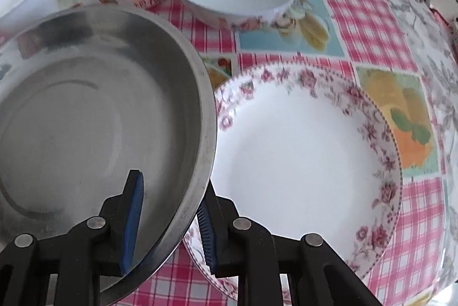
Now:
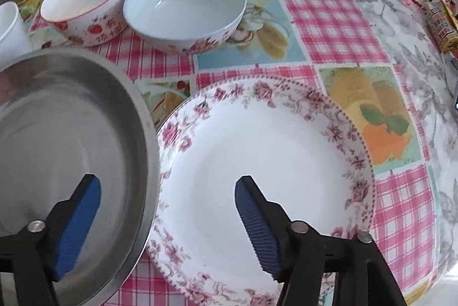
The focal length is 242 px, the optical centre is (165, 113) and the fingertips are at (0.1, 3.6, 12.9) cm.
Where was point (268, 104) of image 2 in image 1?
[310, 93]
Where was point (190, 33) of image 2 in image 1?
[241, 9]
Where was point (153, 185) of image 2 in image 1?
[204, 162]
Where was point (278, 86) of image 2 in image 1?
[323, 76]
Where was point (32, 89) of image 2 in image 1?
[62, 50]
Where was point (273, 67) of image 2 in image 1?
[314, 57]
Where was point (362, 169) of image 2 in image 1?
[392, 171]
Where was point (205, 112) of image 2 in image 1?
[249, 93]
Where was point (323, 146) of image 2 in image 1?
[357, 143]
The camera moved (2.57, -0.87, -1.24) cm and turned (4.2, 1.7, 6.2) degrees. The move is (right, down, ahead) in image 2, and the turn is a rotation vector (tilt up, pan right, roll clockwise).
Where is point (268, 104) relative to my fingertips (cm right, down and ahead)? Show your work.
Match in image 1: (310, 93)
Lens distortion: too large to triangulate
Depth by eye: about 18.6 cm
Right of the camera: about 8.4 cm
Down from the camera: about -0.8 cm
From the fingertips = (right, down, depth) - fingertips = (8.4, -0.8, 18.6) - (0.1, 3.6, 12.9) = (8.3, -4.4, 5.7) cm
Between the fingers? no
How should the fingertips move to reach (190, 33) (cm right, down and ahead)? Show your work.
Match in image 1: (241, 9)
Lens distortion: too large to triangulate
Depth by eye: about 21.5 cm
Right of the camera: about 2.3 cm
Down from the camera: about -7.4 cm
From the fingertips = (right, down, depth) - fingertips = (2.3, -7.4, 21.5) - (0.1, 3.6, 12.9) = (2.2, -11.0, 8.6) cm
Between the fingers? no
